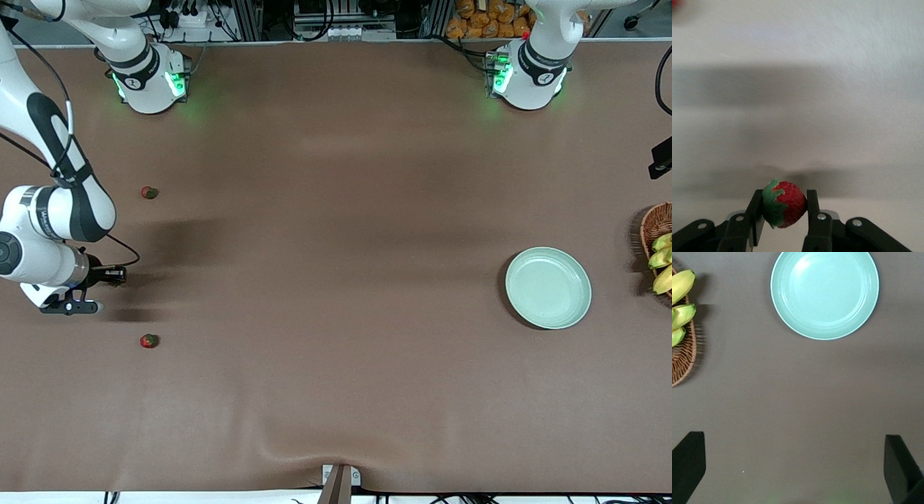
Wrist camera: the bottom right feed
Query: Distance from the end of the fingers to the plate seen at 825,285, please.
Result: 44.2 cm
